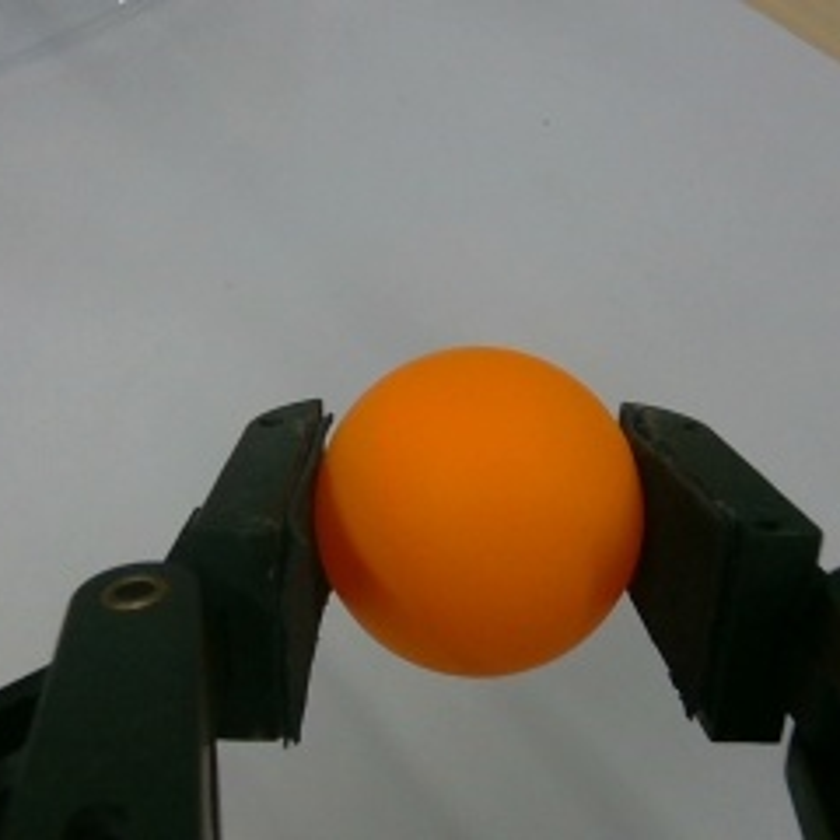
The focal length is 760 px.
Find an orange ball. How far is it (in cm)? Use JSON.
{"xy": [477, 488], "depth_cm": 7.2}
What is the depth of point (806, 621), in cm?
7.1
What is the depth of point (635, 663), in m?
0.181
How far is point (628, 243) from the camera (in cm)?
23.9
